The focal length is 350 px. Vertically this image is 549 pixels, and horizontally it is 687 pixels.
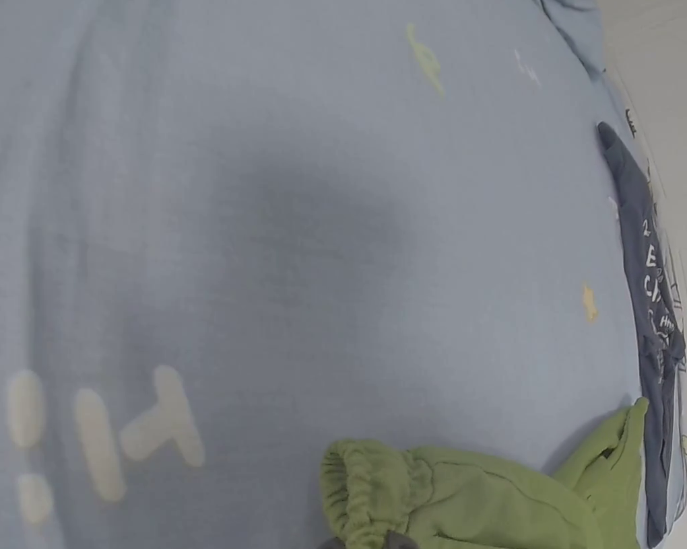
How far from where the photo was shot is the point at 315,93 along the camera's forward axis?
13.5 centimetres

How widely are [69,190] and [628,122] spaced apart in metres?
1.156

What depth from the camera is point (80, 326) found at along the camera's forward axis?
72 millimetres

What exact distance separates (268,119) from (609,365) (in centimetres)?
33.0

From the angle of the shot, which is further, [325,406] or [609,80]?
[609,80]

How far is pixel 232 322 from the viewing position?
0.305 feet

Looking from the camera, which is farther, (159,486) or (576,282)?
(576,282)

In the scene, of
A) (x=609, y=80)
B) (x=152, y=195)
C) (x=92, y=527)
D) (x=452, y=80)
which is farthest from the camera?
(x=609, y=80)

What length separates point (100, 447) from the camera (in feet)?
0.214

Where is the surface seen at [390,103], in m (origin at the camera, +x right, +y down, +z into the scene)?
(0.021, -0.081, 0.161)

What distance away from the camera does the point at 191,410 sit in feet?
0.262

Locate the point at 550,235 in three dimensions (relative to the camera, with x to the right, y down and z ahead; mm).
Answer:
(147, -34, 232)

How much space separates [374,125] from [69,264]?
0.124 m

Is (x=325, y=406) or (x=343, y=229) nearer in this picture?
(x=325, y=406)

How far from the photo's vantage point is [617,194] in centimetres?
43.5

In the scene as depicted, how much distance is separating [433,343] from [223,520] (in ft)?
0.321

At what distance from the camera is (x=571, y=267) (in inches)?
9.62

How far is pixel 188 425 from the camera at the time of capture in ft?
0.256

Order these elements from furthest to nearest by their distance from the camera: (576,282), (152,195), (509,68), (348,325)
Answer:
(509,68) > (576,282) > (348,325) > (152,195)

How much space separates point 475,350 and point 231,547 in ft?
0.409

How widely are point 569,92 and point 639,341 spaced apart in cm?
34.5

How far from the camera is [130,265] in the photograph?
0.083 m

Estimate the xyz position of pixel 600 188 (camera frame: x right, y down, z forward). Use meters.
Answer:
(0.309, -0.122, 0.373)
